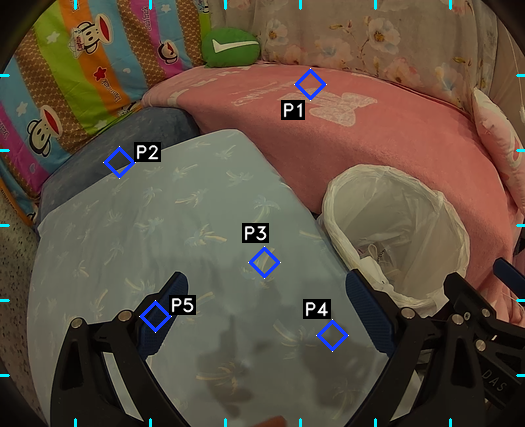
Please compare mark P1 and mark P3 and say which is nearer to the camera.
Mark P3.
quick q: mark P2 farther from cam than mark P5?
Yes.
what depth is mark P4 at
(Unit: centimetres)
17.2 cm.
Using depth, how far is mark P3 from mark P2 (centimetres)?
61.3 cm.
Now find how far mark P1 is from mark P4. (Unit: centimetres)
68.8 cm.
